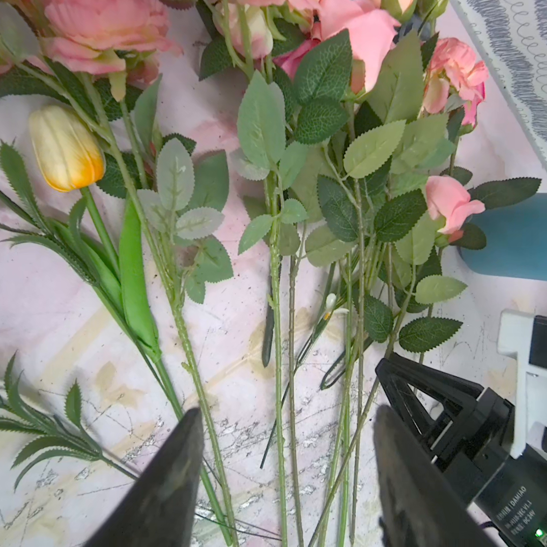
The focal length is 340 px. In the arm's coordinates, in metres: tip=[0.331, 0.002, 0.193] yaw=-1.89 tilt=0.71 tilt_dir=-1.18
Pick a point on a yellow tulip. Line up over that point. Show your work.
Yellow tulip: at (67, 149)
Going straight down, the gripper lands at: (152, 304)
Gap right in the image: about -0.049 m
Gap up in the image: about 0.091 m
Image right, in the arm's axes = (cos(yaw), sin(yaw)) = (cos(-1.89), sin(-1.89)) = (-0.314, -0.949)
Image up, in the arm's axes = (-sin(yaw), cos(yaw)) = (0.949, -0.314)
Move = gap right * image right + gap up * image up = -0.049 * (-0.314, -0.949) + 0.091 * (0.949, -0.314) = (0.102, 0.018) m
New position = tip + move = (0.331, 0.002) + (0.102, 0.018) = (0.433, 0.020) m
Length of the move = sqrt(0.102^2 + 0.018^2) = 0.104 m
Lined up before moving (within 0.02 m)? 0.104 >= 0.02, so no
